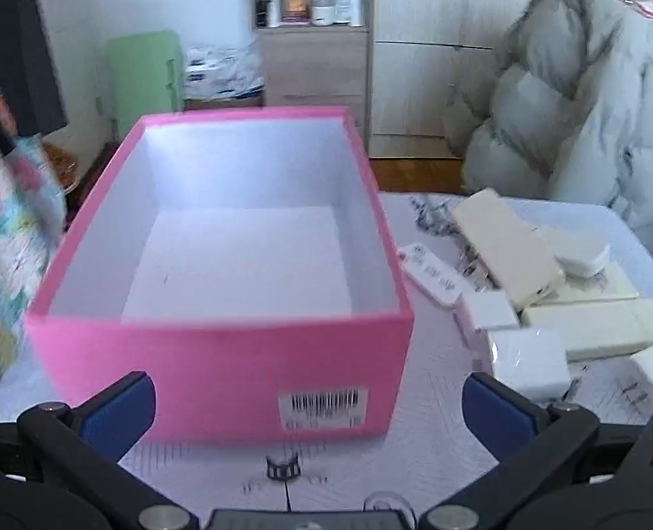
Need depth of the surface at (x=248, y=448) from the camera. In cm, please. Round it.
About 28 cm.

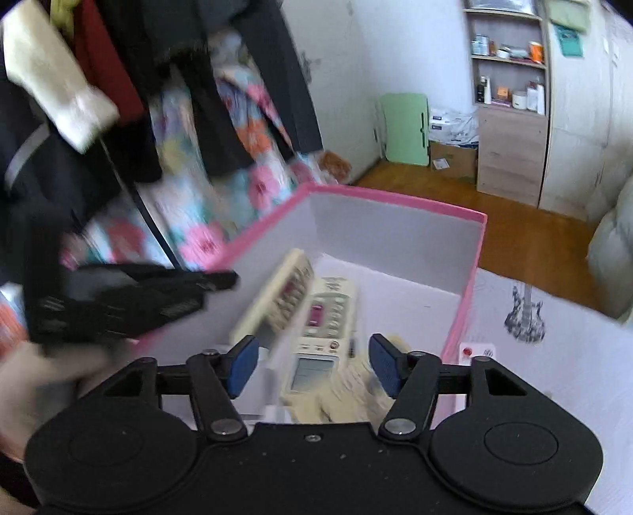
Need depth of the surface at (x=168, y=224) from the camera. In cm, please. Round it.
About 78 cm.

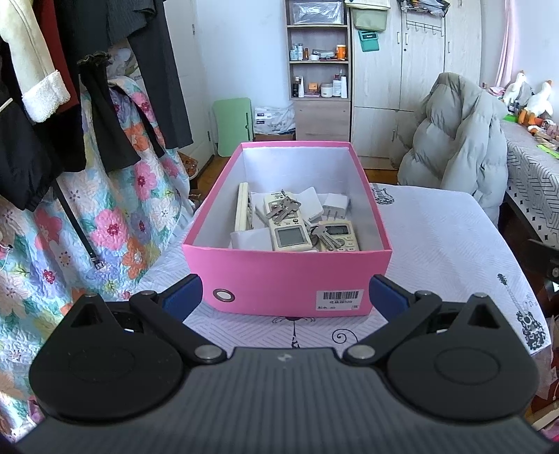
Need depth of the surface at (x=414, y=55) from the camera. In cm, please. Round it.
About 147 cm.

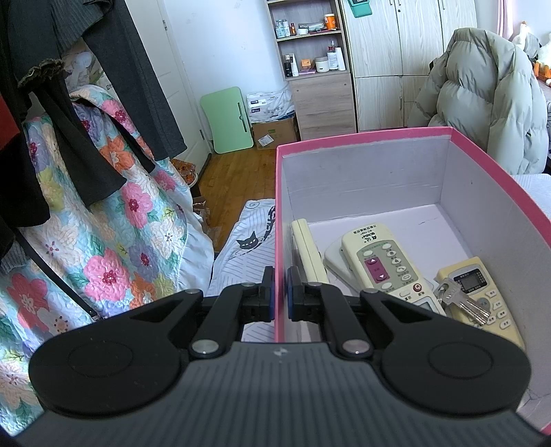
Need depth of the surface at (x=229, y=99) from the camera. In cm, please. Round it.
About 201 cm.

